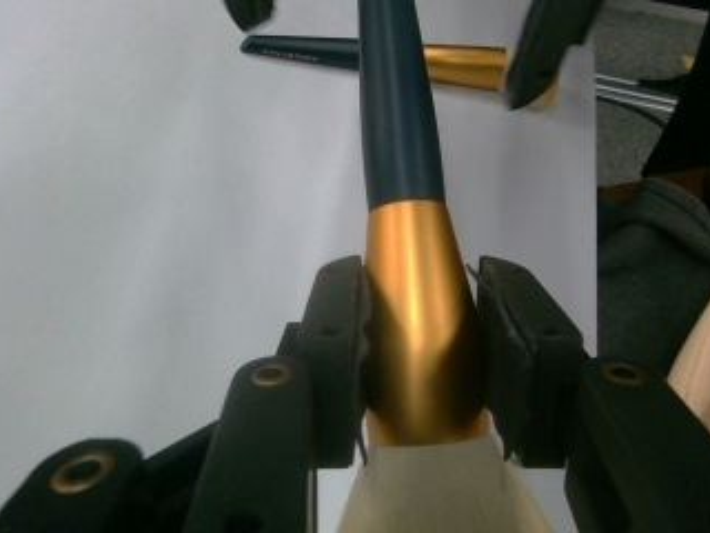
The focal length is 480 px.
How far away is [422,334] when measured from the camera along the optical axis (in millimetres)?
79

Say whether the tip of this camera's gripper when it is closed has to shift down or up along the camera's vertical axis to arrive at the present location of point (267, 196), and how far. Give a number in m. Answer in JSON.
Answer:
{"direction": "up", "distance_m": 0.040}

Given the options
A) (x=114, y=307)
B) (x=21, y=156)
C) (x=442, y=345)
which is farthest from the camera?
(x=21, y=156)

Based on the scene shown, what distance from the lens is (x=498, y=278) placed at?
0.277ft

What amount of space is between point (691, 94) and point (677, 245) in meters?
0.200

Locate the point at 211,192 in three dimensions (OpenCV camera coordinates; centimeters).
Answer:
(-6.6, -3.5, 22.7)

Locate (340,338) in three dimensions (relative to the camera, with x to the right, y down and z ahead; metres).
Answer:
(-0.002, 0.011, 0.070)

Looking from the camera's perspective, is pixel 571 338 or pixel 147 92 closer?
pixel 571 338

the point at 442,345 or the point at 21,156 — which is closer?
the point at 442,345

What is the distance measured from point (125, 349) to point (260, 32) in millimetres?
190

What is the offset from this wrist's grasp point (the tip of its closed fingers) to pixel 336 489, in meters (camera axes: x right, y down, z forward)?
(-0.021, 0.072, 0.058)

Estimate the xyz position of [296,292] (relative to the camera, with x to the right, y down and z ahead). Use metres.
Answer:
(-0.025, 0.011, 0.208)

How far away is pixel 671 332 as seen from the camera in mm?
265

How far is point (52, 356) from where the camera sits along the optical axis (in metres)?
0.190

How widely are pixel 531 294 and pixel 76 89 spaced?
0.845 ft

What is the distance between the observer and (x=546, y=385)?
67mm

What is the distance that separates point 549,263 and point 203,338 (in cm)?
15.6

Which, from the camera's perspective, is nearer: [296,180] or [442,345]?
[442,345]

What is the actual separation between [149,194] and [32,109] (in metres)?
0.079

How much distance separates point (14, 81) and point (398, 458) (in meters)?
0.277

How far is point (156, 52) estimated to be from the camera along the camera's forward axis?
26.3 cm

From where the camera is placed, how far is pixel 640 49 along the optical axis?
1318 mm

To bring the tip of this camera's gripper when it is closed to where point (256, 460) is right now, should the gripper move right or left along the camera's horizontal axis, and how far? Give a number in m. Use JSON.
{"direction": "left", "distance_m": 0.025}

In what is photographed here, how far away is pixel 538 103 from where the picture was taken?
0.259 metres

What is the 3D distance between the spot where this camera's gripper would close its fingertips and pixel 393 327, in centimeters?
3.3

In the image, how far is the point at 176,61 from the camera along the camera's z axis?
262mm

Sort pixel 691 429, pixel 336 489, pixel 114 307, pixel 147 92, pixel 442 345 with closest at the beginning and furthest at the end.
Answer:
pixel 691 429 < pixel 442 345 < pixel 336 489 < pixel 114 307 < pixel 147 92
